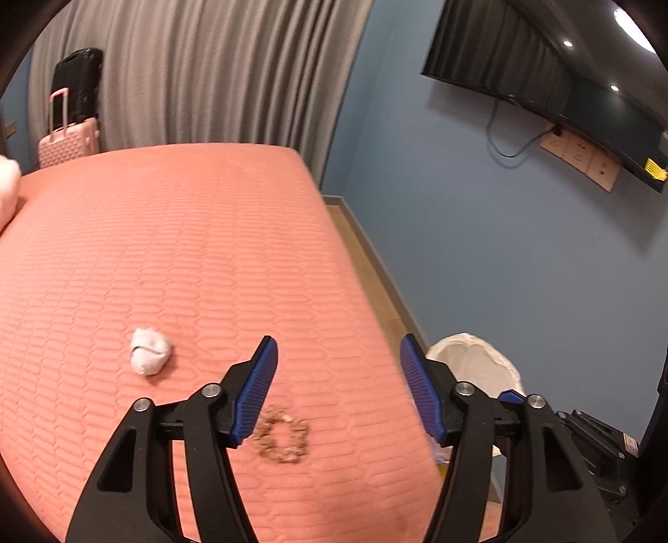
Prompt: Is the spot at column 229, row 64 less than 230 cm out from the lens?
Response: yes

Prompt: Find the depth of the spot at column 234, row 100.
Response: It's about 110.8 cm away.

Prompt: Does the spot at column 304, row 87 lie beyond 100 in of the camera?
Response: no

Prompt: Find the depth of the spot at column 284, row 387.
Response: Roughly 31.0 cm from the viewpoint.

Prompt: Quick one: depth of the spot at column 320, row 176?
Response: 161.2 cm or so.

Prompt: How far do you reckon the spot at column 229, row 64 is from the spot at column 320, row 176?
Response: Around 95.2 cm.

